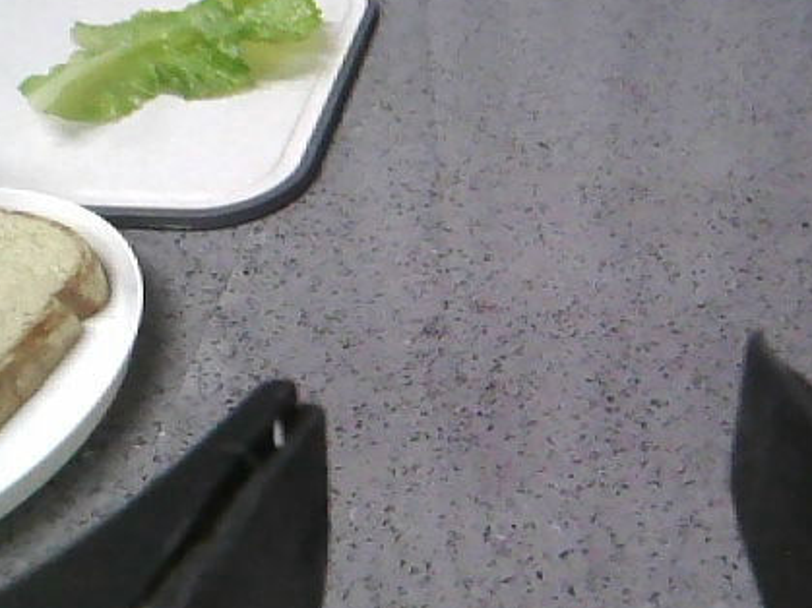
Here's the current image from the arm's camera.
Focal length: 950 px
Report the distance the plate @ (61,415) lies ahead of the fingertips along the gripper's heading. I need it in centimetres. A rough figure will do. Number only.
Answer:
17
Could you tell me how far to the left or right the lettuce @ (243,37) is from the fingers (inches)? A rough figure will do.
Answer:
left by 6
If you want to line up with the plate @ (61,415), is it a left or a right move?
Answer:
left
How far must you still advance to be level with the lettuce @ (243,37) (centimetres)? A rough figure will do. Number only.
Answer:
39
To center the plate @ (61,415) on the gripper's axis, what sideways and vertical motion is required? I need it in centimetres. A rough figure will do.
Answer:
left by 15 and down by 11
